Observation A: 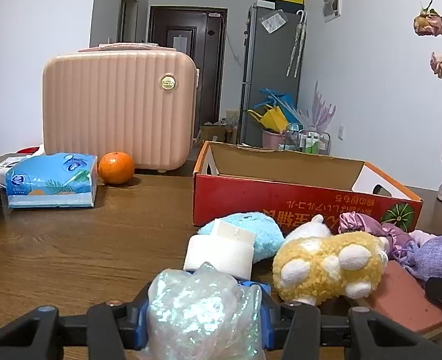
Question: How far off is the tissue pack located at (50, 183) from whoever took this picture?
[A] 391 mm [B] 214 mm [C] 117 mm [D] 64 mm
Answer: A

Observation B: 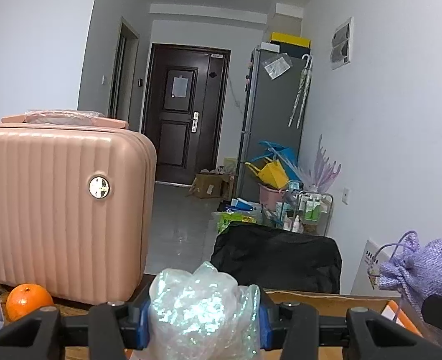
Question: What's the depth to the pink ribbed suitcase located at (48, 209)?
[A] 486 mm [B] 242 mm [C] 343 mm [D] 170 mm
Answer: C

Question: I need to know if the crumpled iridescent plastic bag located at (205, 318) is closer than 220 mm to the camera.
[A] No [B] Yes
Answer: B

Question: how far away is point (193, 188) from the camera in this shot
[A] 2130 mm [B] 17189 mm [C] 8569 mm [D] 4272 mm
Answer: D

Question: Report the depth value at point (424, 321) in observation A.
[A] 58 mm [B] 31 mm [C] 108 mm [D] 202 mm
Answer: D

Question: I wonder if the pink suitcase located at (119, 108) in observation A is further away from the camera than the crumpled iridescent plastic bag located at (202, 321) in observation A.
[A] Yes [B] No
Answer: A

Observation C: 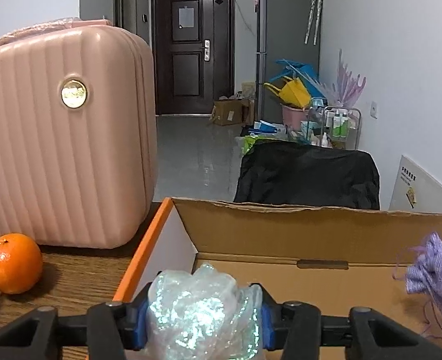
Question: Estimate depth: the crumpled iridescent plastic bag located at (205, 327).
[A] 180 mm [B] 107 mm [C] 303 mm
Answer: B

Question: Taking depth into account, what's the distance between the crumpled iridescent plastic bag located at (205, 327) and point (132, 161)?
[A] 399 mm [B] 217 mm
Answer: B

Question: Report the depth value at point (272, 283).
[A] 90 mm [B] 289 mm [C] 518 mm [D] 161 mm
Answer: B

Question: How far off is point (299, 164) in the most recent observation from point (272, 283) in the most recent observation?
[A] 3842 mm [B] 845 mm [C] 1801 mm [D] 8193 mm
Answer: B

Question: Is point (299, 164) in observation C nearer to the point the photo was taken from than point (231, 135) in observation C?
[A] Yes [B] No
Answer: A

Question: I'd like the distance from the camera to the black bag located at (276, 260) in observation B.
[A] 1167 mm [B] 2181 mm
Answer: A

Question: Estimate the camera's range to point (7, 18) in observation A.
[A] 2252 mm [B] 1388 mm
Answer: A

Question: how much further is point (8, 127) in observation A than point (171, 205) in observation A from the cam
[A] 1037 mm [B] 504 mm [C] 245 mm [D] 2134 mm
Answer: D

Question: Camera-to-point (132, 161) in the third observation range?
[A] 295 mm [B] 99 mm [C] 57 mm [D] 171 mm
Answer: A

